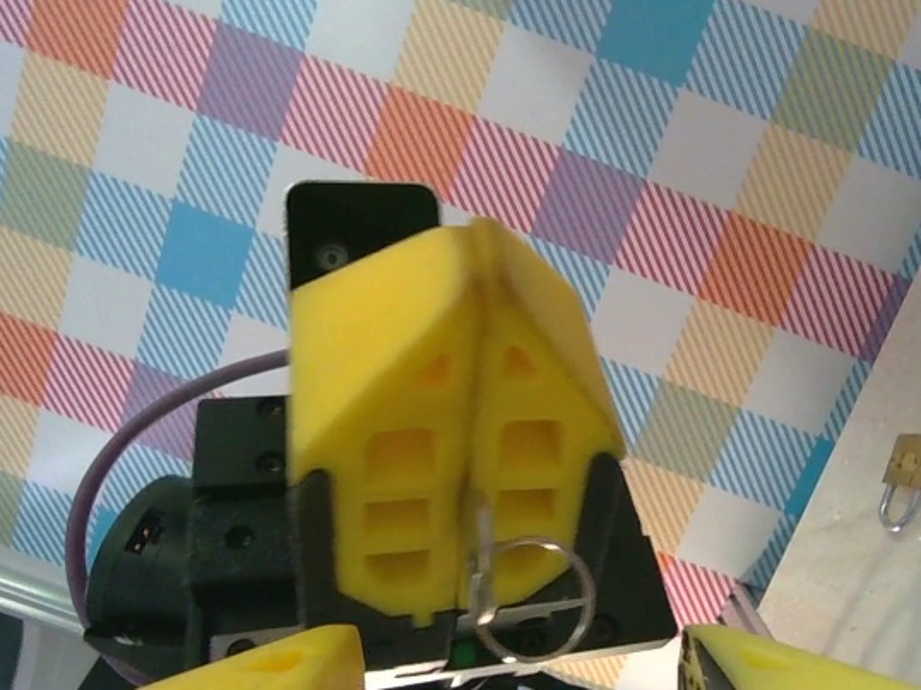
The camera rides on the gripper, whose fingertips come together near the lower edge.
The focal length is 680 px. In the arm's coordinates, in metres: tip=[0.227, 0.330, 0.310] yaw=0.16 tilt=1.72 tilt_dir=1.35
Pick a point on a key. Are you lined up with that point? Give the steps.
Key: at (480, 538)
Spot straight below the gripper: right of the image
Gap right in the image: about 0.011 m, ignoring height (the point only appears left of the landing spot because of the viewpoint)
Gap up in the image: about 0.011 m
Image right, in the arm's axes = (cos(yaw), sin(yaw)) = (cos(0.16), sin(0.16)) = (0.987, 0.159)
Image up, in the arm's axes = (-sin(yaw), cos(yaw)) = (-0.159, 0.987)
Move = gap right * image right + gap up * image up = 0.011 * (0.987, 0.159) + 0.011 * (-0.159, 0.987) = (0.009, 0.013) m
Goal = tip + move = (0.227, 0.330) + (0.009, 0.013) = (0.236, 0.343) m
Length of the move = sqrt(0.009^2 + 0.013^2) = 0.016 m
Lined up (within 0.02 m)? 0.016 < 0.02, so yes
